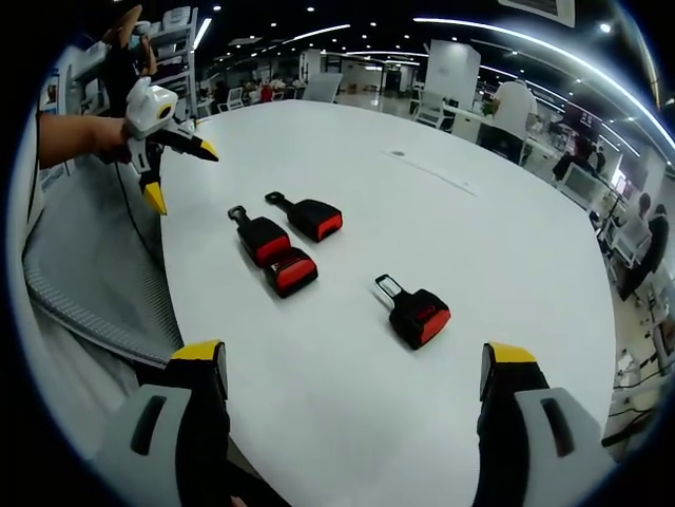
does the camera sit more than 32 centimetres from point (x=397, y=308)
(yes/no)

No.

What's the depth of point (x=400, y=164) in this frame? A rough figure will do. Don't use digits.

Fifty-nine centimetres.

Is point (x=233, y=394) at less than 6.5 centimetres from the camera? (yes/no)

No.

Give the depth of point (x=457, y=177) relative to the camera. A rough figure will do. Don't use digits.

Fifty-four centimetres.

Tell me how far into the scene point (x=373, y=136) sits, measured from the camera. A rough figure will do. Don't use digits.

Seventy-four centimetres.

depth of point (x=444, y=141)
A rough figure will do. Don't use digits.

Eighty-one centimetres.

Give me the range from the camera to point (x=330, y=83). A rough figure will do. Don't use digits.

One hundred thirty-seven centimetres.

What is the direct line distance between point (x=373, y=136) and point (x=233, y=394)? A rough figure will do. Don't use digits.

Eighty-three centimetres.

